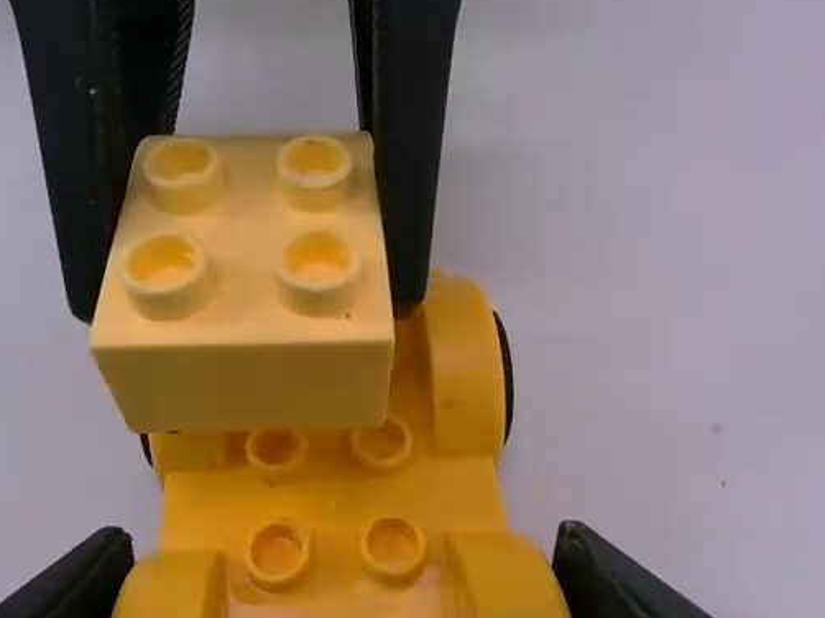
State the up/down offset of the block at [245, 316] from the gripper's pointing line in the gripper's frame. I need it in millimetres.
Just 42 millimeters up.
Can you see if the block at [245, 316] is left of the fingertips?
yes
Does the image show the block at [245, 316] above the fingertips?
Yes.
